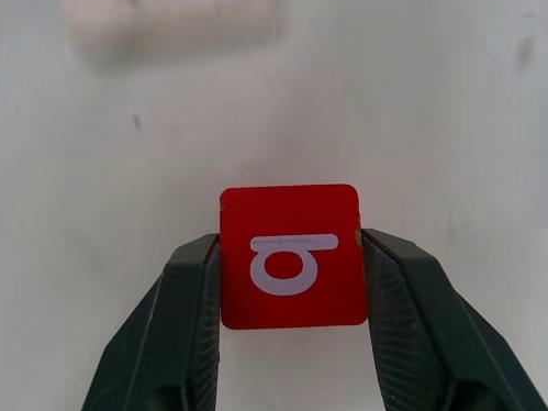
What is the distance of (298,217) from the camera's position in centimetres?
9.5

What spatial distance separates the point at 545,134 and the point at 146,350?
119mm

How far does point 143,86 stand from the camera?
0.114 metres

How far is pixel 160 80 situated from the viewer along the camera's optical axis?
0.114m

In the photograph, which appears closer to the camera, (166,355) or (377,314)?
(166,355)

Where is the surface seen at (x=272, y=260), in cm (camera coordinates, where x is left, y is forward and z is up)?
(0.0, 9.3, -1.2)

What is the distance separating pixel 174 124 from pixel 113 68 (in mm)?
22

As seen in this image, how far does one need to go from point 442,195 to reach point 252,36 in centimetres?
6.7

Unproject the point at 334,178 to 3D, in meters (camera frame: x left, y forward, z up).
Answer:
(-0.016, 0.114, 0.007)

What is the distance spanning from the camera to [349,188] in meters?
0.098

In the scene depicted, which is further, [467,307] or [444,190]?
[444,190]

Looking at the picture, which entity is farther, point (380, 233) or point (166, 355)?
point (380, 233)

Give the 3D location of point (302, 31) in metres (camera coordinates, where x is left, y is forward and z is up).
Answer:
(-0.008, 0.120, 0.048)

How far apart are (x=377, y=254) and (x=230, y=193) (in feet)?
0.113

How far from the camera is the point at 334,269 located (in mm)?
93

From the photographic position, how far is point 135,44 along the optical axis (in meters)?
0.114

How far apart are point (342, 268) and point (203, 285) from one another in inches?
1.34

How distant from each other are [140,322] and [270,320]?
0.031 m

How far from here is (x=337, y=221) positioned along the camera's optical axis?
0.314ft

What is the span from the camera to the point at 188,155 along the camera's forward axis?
0.373 feet

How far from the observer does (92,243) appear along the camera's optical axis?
112mm
